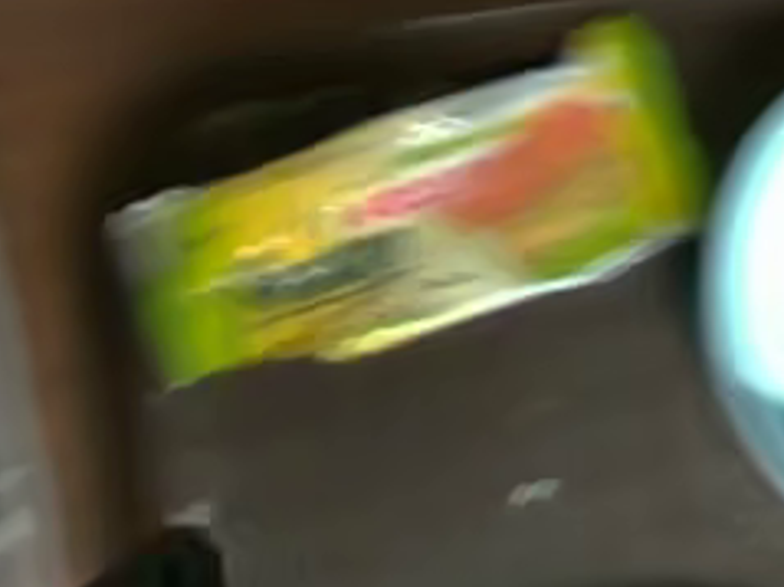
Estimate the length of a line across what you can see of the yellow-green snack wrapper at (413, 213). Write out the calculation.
Physical size ≈ 5.3 cm
Edges: (375, 118), (457, 322)
Size in pixels = √((457 - 375)² + (322 - 118)²) = 220 px
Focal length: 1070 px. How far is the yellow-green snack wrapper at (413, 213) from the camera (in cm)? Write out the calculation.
Depth = focal length × physical size / size in pixels = 1070 × 5.3 / 220 = 25.8 cm
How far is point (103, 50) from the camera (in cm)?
26.9
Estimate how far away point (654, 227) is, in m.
0.27
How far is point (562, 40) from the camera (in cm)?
28.5
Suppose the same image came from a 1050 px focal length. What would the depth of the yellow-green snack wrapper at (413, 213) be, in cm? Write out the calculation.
Depth = focal length × physical size / size in pixels = 1050 × 5.3 / 220 = 25.3 cm
